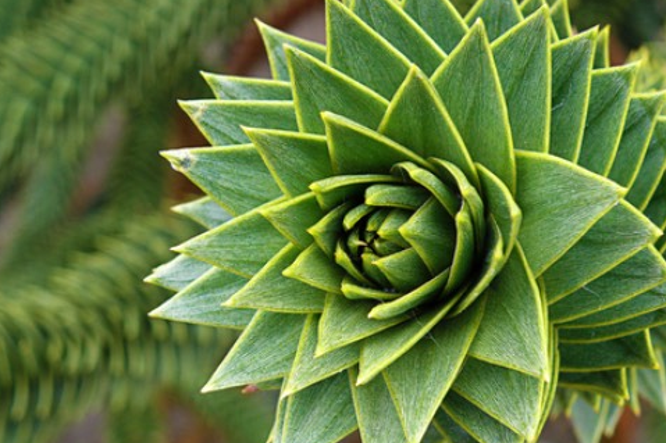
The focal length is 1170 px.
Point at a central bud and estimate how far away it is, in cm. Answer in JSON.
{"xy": [402, 235], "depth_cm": 20.3}
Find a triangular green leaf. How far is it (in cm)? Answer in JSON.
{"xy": [478, 103], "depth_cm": 20.6}
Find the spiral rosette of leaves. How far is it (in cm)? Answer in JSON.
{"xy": [430, 224], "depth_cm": 20.9}
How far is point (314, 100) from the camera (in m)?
0.211
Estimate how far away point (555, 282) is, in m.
0.210
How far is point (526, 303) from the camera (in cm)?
20.1
